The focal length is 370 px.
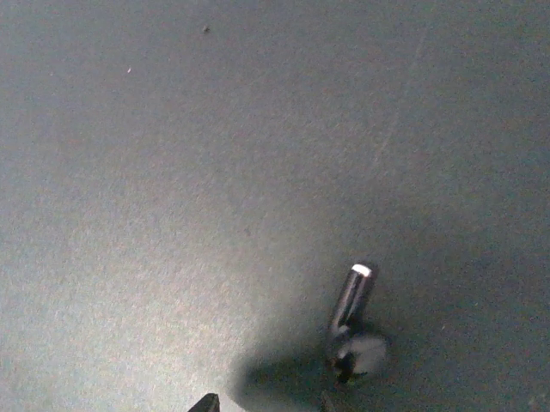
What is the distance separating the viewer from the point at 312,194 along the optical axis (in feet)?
0.382

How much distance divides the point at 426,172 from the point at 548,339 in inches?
2.12

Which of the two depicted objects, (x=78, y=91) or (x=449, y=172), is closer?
(x=449, y=172)

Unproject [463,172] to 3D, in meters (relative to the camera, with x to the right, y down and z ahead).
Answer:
(0.053, -0.009, 0.107)

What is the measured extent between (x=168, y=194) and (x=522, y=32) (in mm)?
117

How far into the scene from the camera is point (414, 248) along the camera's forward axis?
10.9 cm

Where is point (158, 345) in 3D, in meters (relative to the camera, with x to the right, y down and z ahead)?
(-0.040, 0.047, 0.124)

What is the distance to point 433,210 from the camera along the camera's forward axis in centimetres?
10.8

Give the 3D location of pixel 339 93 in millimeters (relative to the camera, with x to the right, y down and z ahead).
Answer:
(20, -35, 117)

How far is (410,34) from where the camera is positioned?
0.113 meters

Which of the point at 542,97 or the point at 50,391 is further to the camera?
the point at 50,391

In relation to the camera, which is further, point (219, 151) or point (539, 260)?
point (219, 151)

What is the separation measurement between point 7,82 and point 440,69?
0.536 feet

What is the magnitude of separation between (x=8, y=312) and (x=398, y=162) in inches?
6.03

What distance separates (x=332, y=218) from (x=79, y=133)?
99 millimetres

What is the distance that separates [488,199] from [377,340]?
50 mm

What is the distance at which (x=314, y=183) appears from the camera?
0.382 ft

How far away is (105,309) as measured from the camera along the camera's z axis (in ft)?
0.427

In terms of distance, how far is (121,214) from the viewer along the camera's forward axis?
5.16 inches

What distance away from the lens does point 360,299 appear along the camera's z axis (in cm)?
10.9

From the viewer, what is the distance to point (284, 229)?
0.118 m
